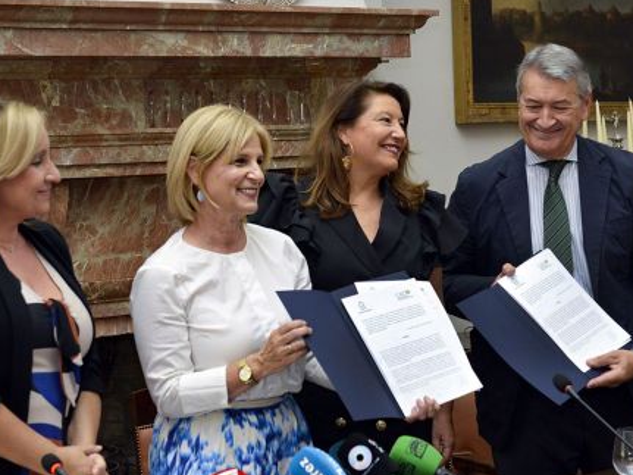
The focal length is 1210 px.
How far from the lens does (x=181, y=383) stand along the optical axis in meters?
2.51

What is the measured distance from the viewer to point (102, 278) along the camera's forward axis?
4674 mm

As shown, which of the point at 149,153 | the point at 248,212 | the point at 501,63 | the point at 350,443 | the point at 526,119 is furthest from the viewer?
the point at 501,63

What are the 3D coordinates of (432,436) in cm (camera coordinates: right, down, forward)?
(30, 51, 311)

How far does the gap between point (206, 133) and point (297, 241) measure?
43cm

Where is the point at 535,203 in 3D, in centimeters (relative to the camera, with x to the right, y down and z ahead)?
(57, -9, 313)

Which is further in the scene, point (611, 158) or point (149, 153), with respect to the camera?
point (149, 153)

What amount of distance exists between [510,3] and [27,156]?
4.10m

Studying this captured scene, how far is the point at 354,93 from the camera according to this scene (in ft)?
10.1

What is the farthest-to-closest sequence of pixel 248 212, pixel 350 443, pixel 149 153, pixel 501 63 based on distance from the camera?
pixel 501 63
pixel 149 153
pixel 248 212
pixel 350 443

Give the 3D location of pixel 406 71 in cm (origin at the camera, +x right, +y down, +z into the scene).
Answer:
(43, -80, 582)

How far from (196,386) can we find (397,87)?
3.44 feet

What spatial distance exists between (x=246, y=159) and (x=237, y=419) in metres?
0.57

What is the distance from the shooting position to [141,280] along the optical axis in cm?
257

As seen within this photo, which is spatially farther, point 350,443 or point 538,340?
point 538,340

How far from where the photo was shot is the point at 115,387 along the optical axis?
5.11 meters

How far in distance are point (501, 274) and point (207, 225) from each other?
2.45 ft

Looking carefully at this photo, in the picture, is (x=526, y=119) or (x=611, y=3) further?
(x=611, y=3)

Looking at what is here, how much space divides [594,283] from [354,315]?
755 millimetres

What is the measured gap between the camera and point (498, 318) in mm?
2883

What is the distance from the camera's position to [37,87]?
14.6 ft

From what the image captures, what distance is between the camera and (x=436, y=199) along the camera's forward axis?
3.15 m

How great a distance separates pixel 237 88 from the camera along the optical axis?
4.88 meters
